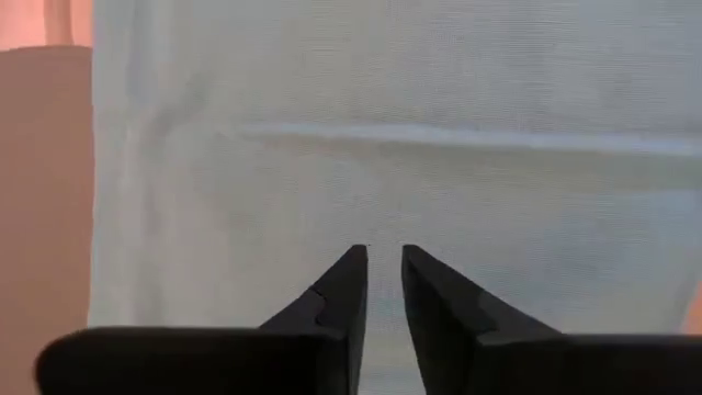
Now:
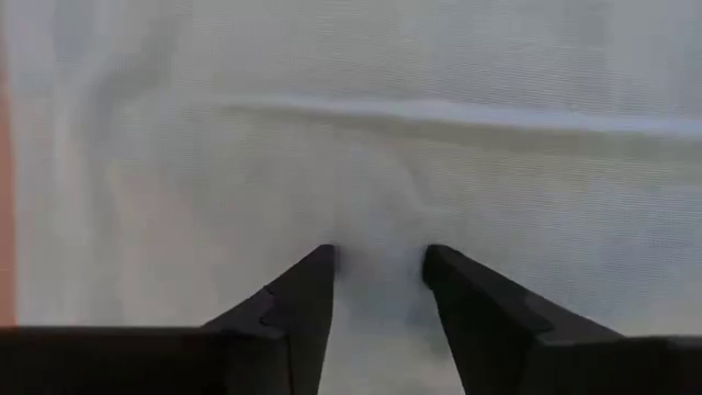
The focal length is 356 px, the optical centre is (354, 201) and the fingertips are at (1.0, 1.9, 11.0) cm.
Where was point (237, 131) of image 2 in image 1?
[260, 153]
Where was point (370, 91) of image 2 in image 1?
[360, 120]
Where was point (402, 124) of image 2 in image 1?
[385, 145]
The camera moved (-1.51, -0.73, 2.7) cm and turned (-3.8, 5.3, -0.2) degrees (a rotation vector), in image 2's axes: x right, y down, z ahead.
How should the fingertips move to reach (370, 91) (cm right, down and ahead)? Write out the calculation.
Match in image 1: (360, 120)
Lens distortion: small
With the camera's turn undone = (360, 120) rotated by (3.8, -5.3, 0.2) degrees = (327, 94)
Shift in x = 327 − 370 = -43 px
Pixels from centre = 327 − 354 = -27 px
Depth = (focal length × move right − pixels from centre × move ahead) ÷ shift = (356 × (-1.51) − (-27) × 2.7) ÷ (-43) = (-537.56 − (-72.9)) ÷ (-43) = -464.66 ÷ (-43) = 10.8 cm
Right of the camera = (x − centre x) × depth ÷ focal length = (370 − 354) × 10.8 ÷ 356 = 0.5 cm
Down from the camera = (y − centre y) × depth ÷ focal length = (91 − 201) × 10.8 ÷ 356 = -3.3 cm
Offset = (right, down, depth) − fingertips = (0.5, -3.3, 10.8) − (1.0, 1.9, 11.0) = (-0.5, -5.2, -0.2) cm
Between the fingers? no
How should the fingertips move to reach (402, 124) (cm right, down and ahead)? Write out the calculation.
Match in image 1: (385, 145)
Lens distortion: small
With the camera's turn undone = (385, 145) rotated by (3.8, -5.3, 0.2) degrees = (352, 121)
Shift in x = 352 − 402 = -50 px
Pixels from centre = 352 − 354 = -2 px
Depth = (focal length × move right − pixels from centre × move ahead) ÷ shift = (356 × (-1.51) − (-2) × 2.7) ÷ (-50) = (-537.56 − (-5.4)) ÷ (-50) = -532.16 ÷ (-50) = 10.6 cm
Right of the camera = (x − centre x) × depth ÷ focal length = (402 − 354) × 10.6 ÷ 356 = 1.4 cm
Down from the camera = (y − centre y) × depth ÷ focal length = (124 − 201) × 10.6 ÷ 356 = -2.3 cm
Offset = (right, down, depth) − fingertips = (1.4, -2.3, 10.6) − (1.0, 1.9, 11.0) = (0.4, -4.2, -0.4) cm
Between the fingers? no
